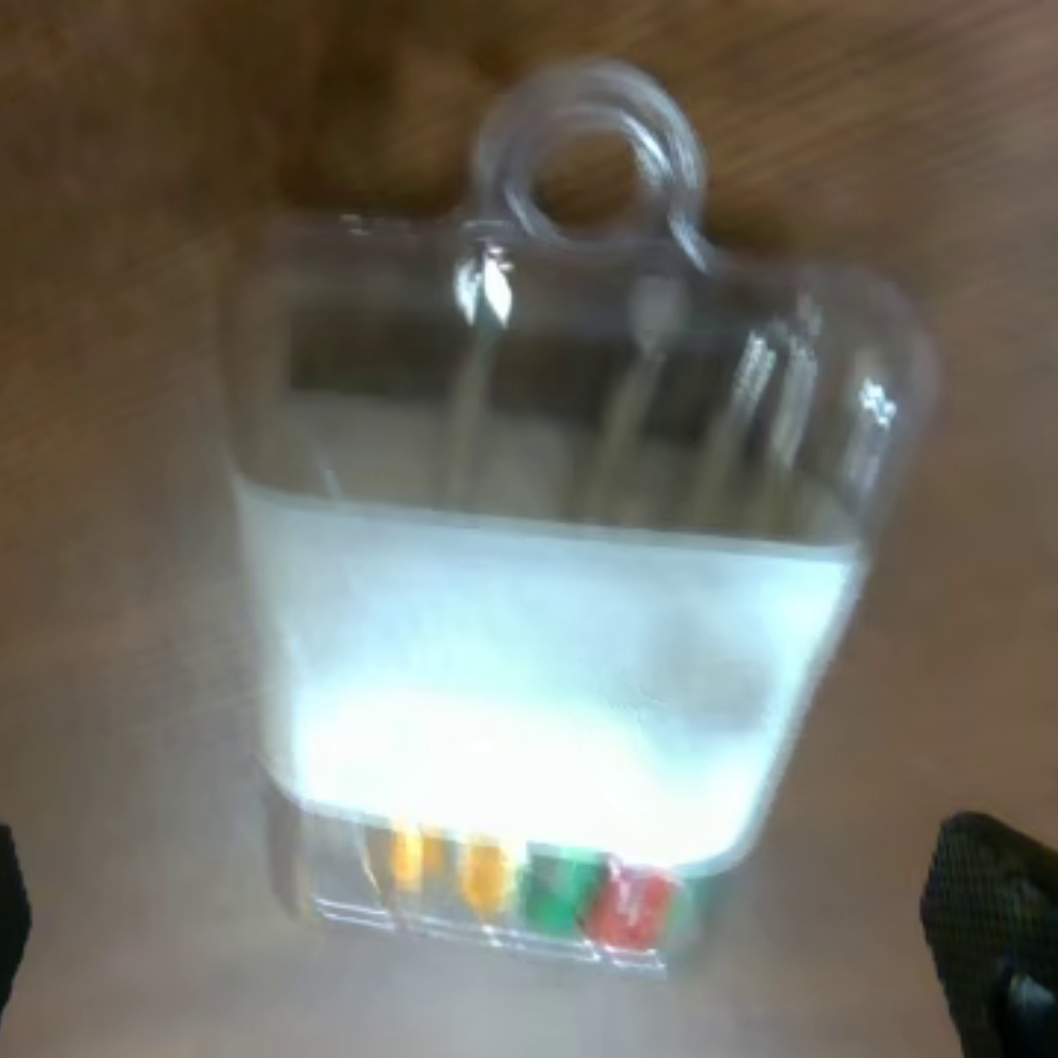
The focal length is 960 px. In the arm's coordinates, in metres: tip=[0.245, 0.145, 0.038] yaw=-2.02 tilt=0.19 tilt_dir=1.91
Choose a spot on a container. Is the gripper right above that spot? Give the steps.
Container: pixel (574, 424)
Where the gripper would land: (500, 713)
Gap right in the picture ≈ 0.005 m
Gap up in the picture ≈ 0.024 m
Picture right, in the arm's axes = (cos(yaw), sin(yaw)) = (cos(-2.02), sin(-2.02)) = (-0.434, -0.901)
Picture up, in the arm's axes = (-sin(yaw), cos(yaw)) = (0.901, -0.434)
Move = gap right × picture right + gap up × picture up = 0.005 × (-0.434, -0.901) + 0.024 × (0.901, -0.434) = (0.019, -0.015) m
New position = tip + move = (0.245, 0.145) + (0.019, -0.015) = (0.264, 0.130) m
Length of the move = √(0.019² + (-0.015)²) = 0.024 m
Lined up (within 0.02 m)? 0.024 ≥ 0.02, so no
